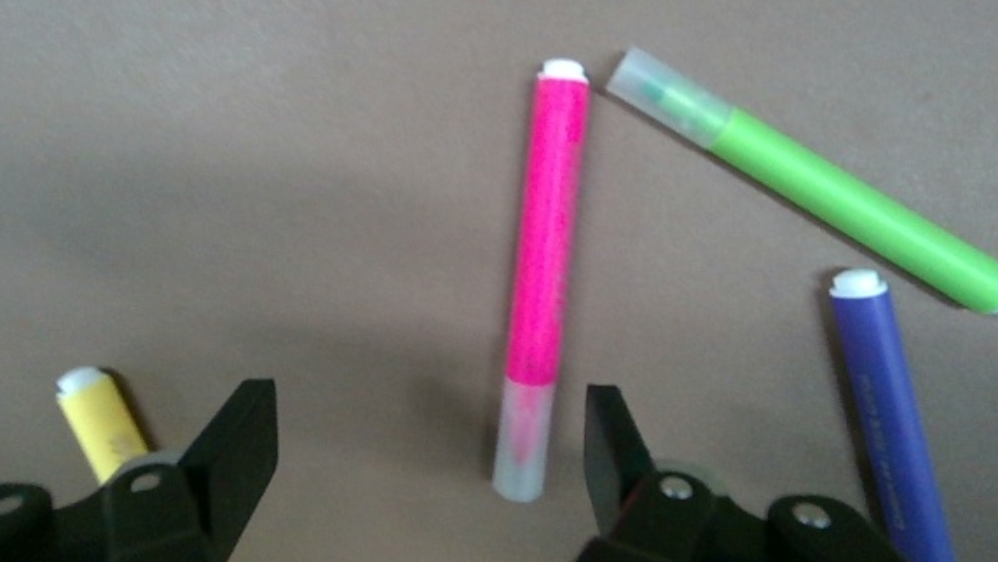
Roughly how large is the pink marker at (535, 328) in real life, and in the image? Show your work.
Actual size: about 13.8 cm
Edges: (516, 501), (565, 59)
Size in pixels = sqrt((565 - 516)^2 + (501 - 59)^2) = 445 px
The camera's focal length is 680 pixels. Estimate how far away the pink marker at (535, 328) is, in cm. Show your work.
Depth = focal length * actual size / size in pixels = 680 * 13.8 / 445 = 21.1 cm
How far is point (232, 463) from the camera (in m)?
0.13
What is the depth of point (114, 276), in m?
0.23
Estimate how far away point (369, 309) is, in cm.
22.0
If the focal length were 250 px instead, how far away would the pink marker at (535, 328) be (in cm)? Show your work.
Depth = focal length * actual size / size in pixels = 250 * 13.8 / 445 = 7.8 cm
